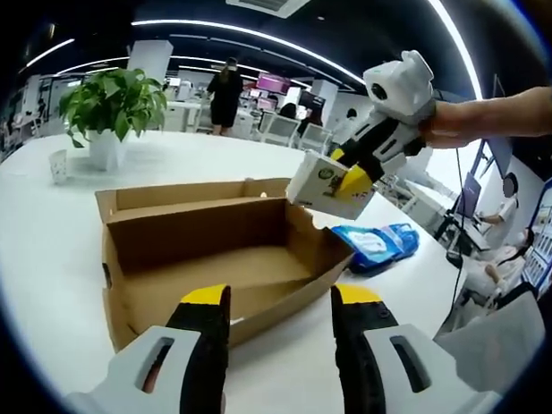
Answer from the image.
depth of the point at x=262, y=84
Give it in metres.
2.898 m.

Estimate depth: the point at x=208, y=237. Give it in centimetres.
26.6 cm.

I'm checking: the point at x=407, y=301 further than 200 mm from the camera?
Yes.

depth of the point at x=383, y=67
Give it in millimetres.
143 mm.

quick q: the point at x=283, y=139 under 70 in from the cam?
No.

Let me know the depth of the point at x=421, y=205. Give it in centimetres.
207.0 cm.

